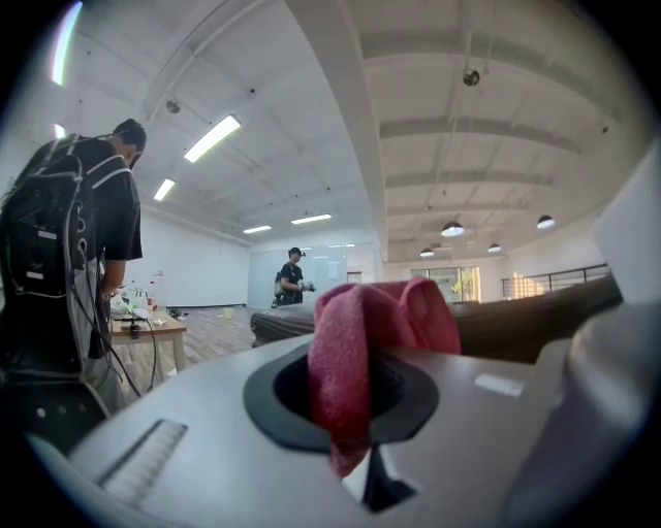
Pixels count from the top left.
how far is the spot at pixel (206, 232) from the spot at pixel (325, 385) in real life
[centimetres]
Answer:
638.4 cm
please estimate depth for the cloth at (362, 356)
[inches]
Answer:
2.8 in
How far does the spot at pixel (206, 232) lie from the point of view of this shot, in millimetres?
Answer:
4550 mm
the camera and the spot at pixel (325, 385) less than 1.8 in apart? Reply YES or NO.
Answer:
NO
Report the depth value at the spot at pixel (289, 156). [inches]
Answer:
116.7 in
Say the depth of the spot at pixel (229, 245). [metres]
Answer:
5.454 m
